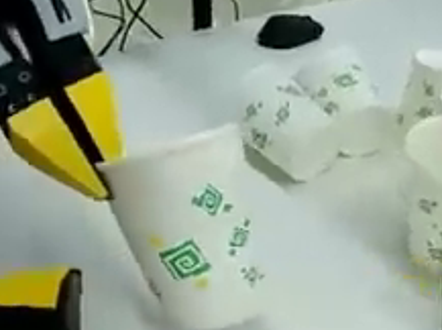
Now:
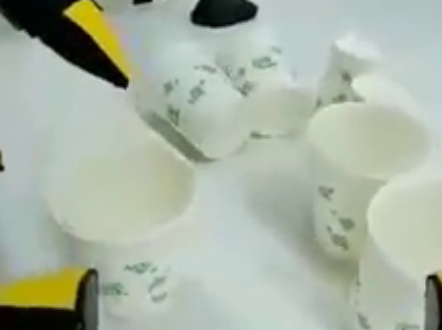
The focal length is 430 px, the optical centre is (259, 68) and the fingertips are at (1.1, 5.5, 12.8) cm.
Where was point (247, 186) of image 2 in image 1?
[335, 205]
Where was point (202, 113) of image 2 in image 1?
[289, 134]
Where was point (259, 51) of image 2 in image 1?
[339, 70]
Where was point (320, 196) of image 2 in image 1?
[420, 210]
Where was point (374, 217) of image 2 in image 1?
out of view
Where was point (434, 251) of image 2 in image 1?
out of view
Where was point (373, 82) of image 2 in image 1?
out of view
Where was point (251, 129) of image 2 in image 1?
[337, 148]
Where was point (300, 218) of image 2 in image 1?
[393, 234]
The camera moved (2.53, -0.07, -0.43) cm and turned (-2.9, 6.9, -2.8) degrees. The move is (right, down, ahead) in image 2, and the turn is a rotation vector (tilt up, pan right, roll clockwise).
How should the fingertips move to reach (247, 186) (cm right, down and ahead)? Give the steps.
In image 1: (335, 205)
Lens distortion: too large to triangulate
Depth: about 31.5 cm
Right of the camera: about -0.9 cm
Down from the camera: about 8.9 cm
Offset = (right, down, depth) - fingertips = (-0.9, 8.9, 31.5) - (1.1, 5.5, 12.8) = (-2.0, 3.4, 18.7) cm
Between the fingers? no
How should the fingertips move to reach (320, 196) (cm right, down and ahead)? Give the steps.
In image 1: (420, 210)
Lens distortion: too large to triangulate
Depth: about 24.2 cm
Right of the camera: about 3.6 cm
Down from the camera: about 7.5 cm
Offset = (right, down, depth) - fingertips = (3.6, 7.5, 24.2) - (1.1, 5.5, 12.8) = (2.5, 2.0, 11.4) cm
Between the fingers? no
